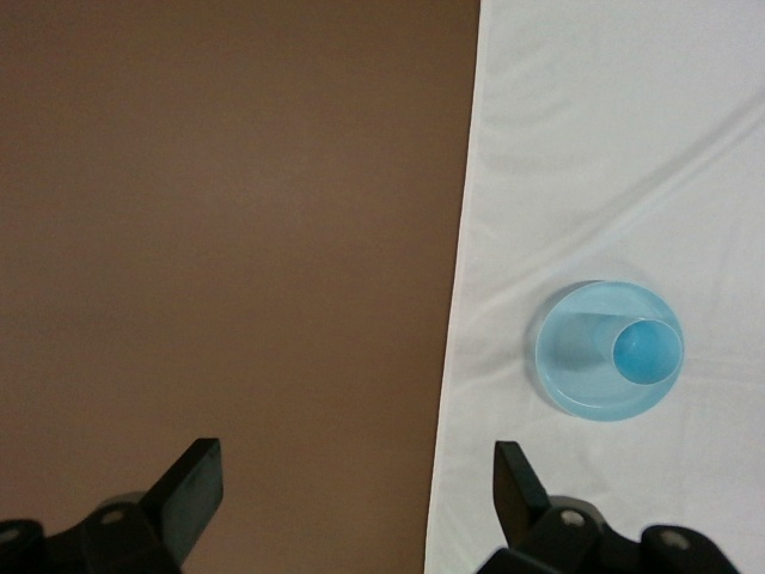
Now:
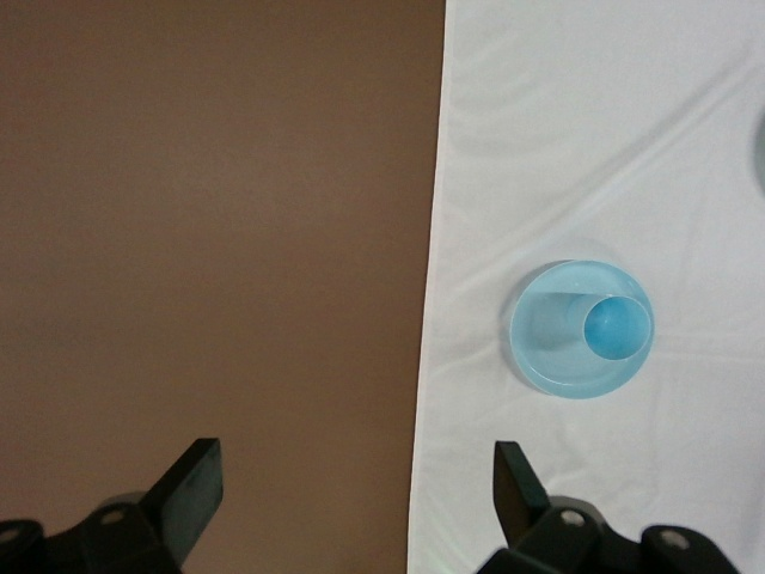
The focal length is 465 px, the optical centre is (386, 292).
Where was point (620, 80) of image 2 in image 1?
[656, 100]
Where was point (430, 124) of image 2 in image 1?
[461, 141]
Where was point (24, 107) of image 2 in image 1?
[61, 115]
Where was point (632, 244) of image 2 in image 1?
[663, 266]
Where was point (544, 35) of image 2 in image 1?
[578, 53]
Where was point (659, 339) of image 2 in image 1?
[688, 362]
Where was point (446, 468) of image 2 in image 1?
[466, 486]
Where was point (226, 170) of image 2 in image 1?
[255, 181]
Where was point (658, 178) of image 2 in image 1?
[691, 200]
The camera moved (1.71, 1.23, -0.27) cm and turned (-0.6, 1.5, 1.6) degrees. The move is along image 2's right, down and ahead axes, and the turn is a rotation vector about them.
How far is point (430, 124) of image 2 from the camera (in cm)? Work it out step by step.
Match in image 1: (461, 141)
Lens distortion: small
Corrected for the turn = (461, 141) rotated by (0.6, -1.5, -1.6) degrees = (444, 134)
Shift in x = 444 - 430 = 14 px
Pixels from centre = 444 - 386 = 58 px
Depth = (focal length * move right - pixels from centre * move ahead) / shift = (465 * 1.71 - 58 * (-0.27)) / 14 = (795.15 - (-15.66)) / 14 = 810.81 / 14 = 57.9 cm
